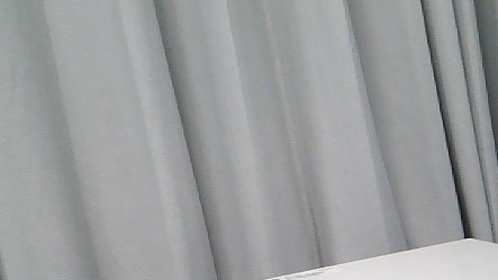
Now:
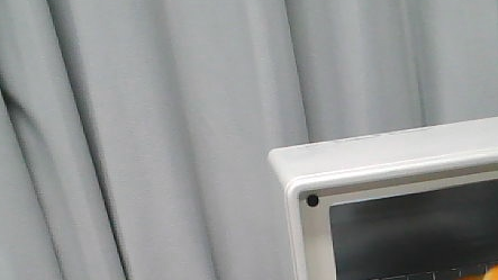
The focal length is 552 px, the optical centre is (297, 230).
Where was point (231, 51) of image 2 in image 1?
[139, 197]
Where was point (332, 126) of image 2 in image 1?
[236, 258]
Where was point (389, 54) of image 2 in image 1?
[284, 195]
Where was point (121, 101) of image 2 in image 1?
[31, 250]
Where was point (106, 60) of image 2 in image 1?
[16, 212]
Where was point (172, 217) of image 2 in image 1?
out of view
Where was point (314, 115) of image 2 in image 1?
[219, 249]
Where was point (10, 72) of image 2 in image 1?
out of view
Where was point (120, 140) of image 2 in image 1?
out of view
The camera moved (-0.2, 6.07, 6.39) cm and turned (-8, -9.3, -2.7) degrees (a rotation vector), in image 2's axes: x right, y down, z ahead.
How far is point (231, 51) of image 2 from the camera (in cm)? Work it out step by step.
Same point in image 1: (139, 197)
Lens distortion: small
Corrected for the turn = (139, 197) rotated by (8, 9.3, 2.7) degrees = (234, 115)
Parallax in y = 115 − 51 = 64 px
Pixels from centre = 115 − 230 = -115 px
Depth = (focal length × move down − pixels from centre × move ahead) / parallax = (552 × 6.07 − (-115) × 6.39) / 64 = (3350.64 − (-734.85)) / 64 = 4085.49 / 64 = 63.8 cm
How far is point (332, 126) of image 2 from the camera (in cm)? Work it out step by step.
Same point in image 1: (236, 258)
Lens distortion: small
Corrected for the turn = (236, 258) rotated by (8, 9.3, 2.7) degrees = (327, 180)
Parallax in y = 180 − 126 = 54 px
Pixels from centre = 180 − 230 = -50 px
Depth = (focal length × move down − pixels from centre × move ahead) / parallax = (552 × 6.07 − (-50) × 6.39) / 54 = (3350.64 − (-319.5)) / 54 = 3670.14 / 54 = 68.0 cm
